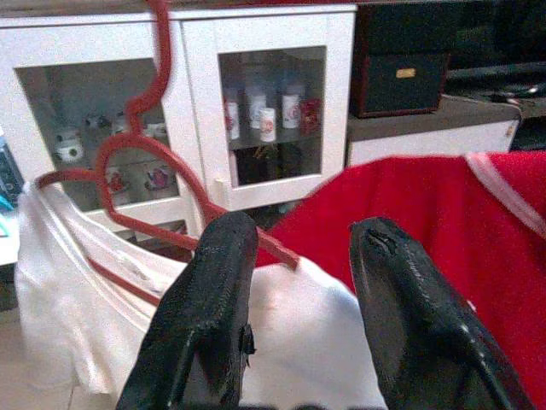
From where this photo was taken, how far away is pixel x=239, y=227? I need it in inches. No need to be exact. ~3in
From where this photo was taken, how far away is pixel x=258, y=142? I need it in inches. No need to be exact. ~33in
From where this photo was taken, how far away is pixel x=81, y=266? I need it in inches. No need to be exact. ~10in
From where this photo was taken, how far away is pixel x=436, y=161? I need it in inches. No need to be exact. ~10in
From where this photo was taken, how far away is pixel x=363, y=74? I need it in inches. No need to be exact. ~33in
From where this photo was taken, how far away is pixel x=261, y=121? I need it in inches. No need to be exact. ~33in
